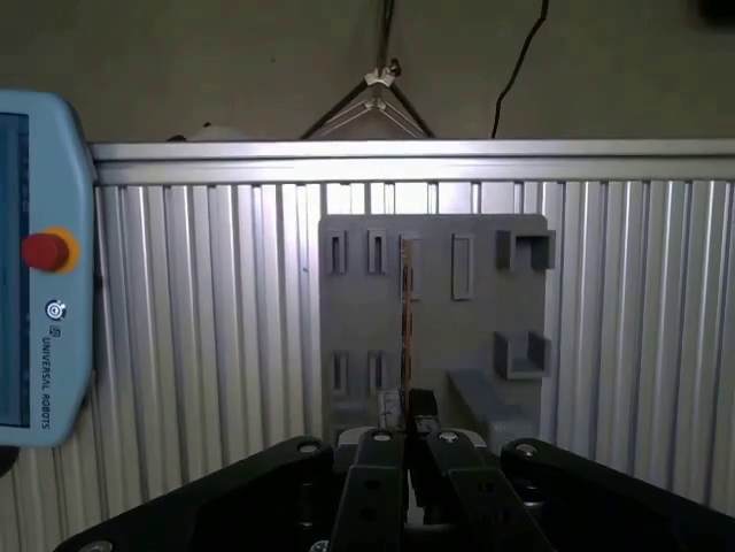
### Is the separation between the point at (x=61, y=68) and the camera under 700 mm?
No

### What's the distance from my viewpoint to the grey fixture plate at (x=442, y=334)? Answer in mm.
417 mm

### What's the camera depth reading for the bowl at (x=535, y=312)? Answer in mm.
Bowl not found

### For this image, determine the depth of the teach pendant. Answer in mm.
347 mm

